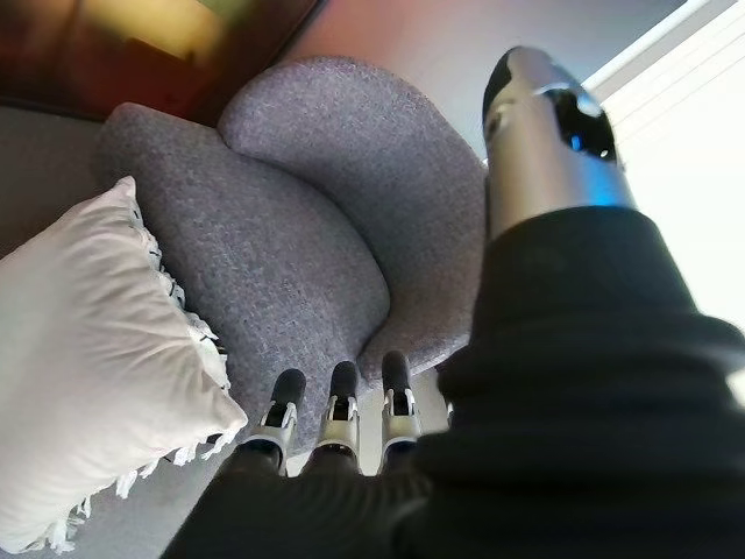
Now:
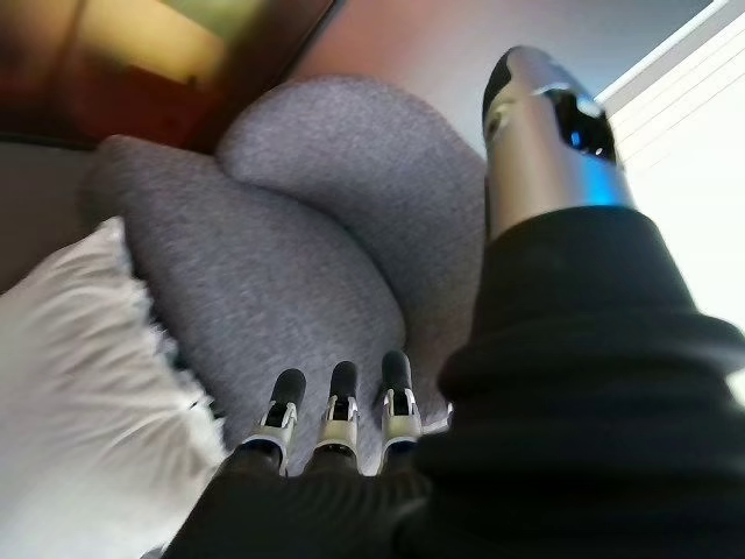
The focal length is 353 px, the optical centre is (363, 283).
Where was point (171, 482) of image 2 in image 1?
[187, 396]
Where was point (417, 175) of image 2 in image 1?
[404, 156]
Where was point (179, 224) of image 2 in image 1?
[187, 185]
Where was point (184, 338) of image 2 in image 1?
[192, 285]
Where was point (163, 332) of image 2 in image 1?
[173, 280]
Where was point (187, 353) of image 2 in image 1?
[195, 300]
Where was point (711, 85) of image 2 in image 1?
[682, 83]
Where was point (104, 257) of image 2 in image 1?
[122, 210]
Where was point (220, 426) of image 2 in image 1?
[225, 360]
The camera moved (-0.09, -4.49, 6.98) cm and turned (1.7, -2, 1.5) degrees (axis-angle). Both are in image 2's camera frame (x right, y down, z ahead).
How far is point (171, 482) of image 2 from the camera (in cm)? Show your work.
Same point in image 1: (187, 396)
Lens distortion: small
Corrected for the turn = (187, 396) rotated by (-1.7, 2, -1.5) degrees = (204, 410)
Shift in y = 410 - 482 = -72 px
Pixels from centre = 410 - 283 = 127 px
Depth = (focal length * move down - pixels from centre * move ahead) / shift = (353 * (-4.49) - 127 * 6.98) / (-72) = (-1584.97 - 886.46) / (-72) = -2471.43 / (-72) = 34.3 cm
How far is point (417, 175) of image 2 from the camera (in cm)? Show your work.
Same point in image 1: (404, 156)
Lens distortion: small
Corrected for the turn = (404, 156) rotated by (-1.7, 2, -1.5) degrees = (413, 166)
Shift in y = 166 - 175 = -9 px, too small to triangulate
Depth: about 86.9 cm
